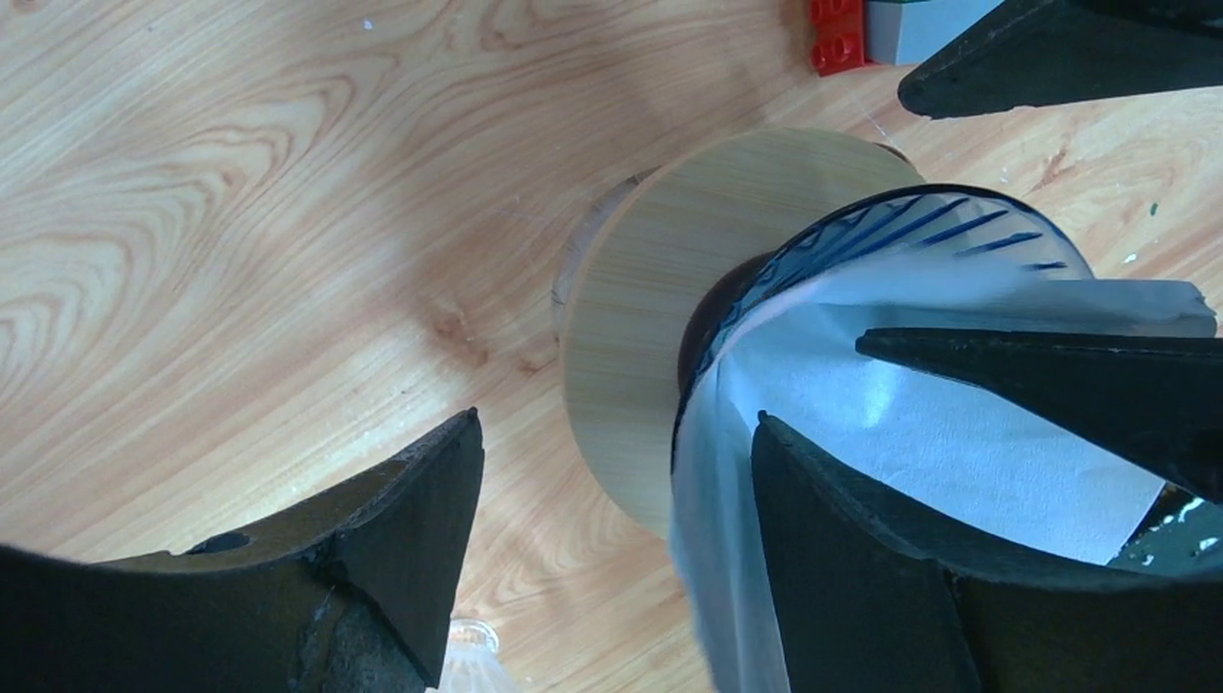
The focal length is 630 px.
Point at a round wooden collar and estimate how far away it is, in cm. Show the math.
Pixel: (649, 347)
Edges: (577, 441), (805, 129)
Apparent span = sqrt((805 - 577)^2 + (441 - 129)^2) = 386 px
Actual span: about 9.6 cm
Depth = focal length * actual span / apparent span = 630 * 9.6 / 386 = 15.7 cm
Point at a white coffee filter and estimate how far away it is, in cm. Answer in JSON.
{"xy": [951, 433], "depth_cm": 14.0}
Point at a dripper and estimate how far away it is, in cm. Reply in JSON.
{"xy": [922, 230], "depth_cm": 11.4}
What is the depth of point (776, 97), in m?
0.255
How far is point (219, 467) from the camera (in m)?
0.251
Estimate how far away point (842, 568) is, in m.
0.090
